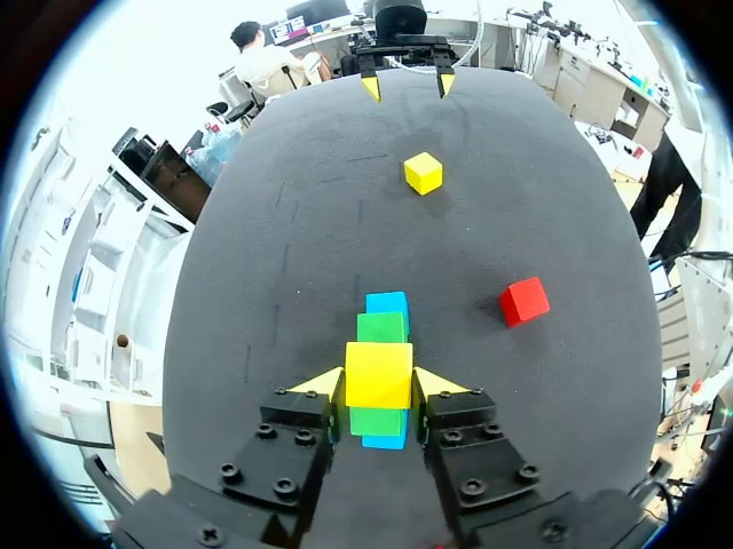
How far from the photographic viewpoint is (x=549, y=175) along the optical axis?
0.235 m

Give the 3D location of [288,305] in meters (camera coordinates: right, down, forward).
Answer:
(-0.091, 0.026, 0.233)

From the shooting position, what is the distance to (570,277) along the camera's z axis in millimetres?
187

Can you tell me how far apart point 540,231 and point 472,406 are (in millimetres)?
220

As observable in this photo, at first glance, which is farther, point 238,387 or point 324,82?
point 324,82

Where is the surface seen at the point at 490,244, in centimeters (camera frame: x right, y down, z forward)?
(11.1, -3.5, 21.7)

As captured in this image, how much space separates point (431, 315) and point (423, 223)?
0.311 ft

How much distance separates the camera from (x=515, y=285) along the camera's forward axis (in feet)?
0.557

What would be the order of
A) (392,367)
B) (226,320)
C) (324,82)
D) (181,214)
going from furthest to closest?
(181,214), (324,82), (226,320), (392,367)

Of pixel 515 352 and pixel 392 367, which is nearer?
pixel 392 367

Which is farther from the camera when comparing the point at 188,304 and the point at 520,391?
the point at 188,304

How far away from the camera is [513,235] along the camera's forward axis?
0.216 m

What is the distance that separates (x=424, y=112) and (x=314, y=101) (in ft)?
0.840

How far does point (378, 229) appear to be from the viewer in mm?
247

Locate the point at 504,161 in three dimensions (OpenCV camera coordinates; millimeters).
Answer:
(164, -153, 253)

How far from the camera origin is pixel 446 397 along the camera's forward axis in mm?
80

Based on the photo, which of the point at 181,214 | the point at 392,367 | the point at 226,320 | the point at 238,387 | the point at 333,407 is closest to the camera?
the point at 333,407

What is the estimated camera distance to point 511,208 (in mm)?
227

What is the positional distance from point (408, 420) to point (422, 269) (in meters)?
0.136

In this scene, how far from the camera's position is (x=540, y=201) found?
22.4 centimetres

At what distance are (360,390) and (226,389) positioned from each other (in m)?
0.205

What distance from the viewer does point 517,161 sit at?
0.250m

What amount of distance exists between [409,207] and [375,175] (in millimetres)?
68
